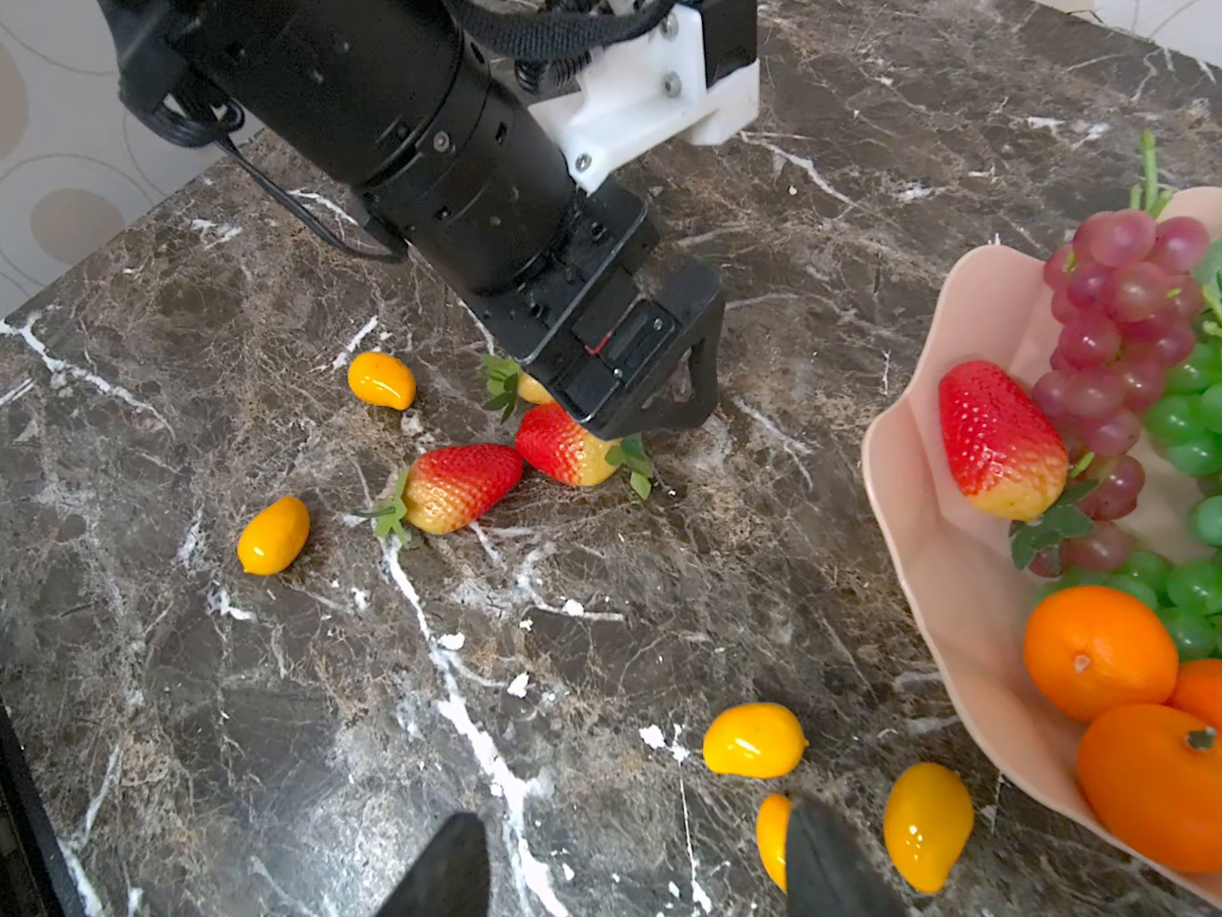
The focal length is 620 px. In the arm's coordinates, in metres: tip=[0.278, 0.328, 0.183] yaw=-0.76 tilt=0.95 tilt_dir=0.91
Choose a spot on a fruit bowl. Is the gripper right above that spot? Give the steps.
Fruit bowl: pixel (919, 531)
Spot straight below the gripper: (694, 833)
Gap right in the picture: about 0.092 m
Gap up in the picture: about 0.095 m
Picture right, in the arm's axes = (cos(yaw), sin(yaw)) = (cos(-0.76), sin(-0.76)) = (0.725, -0.689)
Picture up, in the arm's axes = (-sin(yaw), cos(yaw)) = (0.689, 0.725)
Move = gap right * picture right + gap up * picture up = 0.092 * (0.725, -0.689) + 0.095 * (0.689, 0.725) = (0.132, 0.005) m
New position = tip + move = (0.278, 0.328) + (0.132, 0.005) = (0.410, 0.333) m
Length of the move = sqrt(0.132^2 + 0.005^2) = 0.132 m
Lined up (within 0.02 m)? 0.132 >= 0.02, so no
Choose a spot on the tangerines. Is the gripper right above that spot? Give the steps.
Tangerines: pixel (1102, 651)
Spot straight below the gripper: (694, 833)
Gap right in the picture: about 0.138 m
Gap up in the picture: about 0.048 m
Picture right, in the arm's axes = (cos(yaw), sin(yaw)) = (cos(-0.76), sin(-0.76)) = (0.725, -0.689)
Picture up, in the arm's axes = (-sin(yaw), cos(yaw)) = (0.689, 0.725)
Move = gap right * picture right + gap up * picture up = 0.138 * (0.725, -0.689) + 0.048 * (0.689, 0.725) = (0.133, -0.060) m
New position = tip + move = (0.278, 0.328) + (0.133, -0.060) = (0.411, 0.268) m
Length of the move = sqrt(0.133^2 + (-0.060)^2) = 0.146 m
Lined up (within 0.02 m)? 0.146 >= 0.02, so no
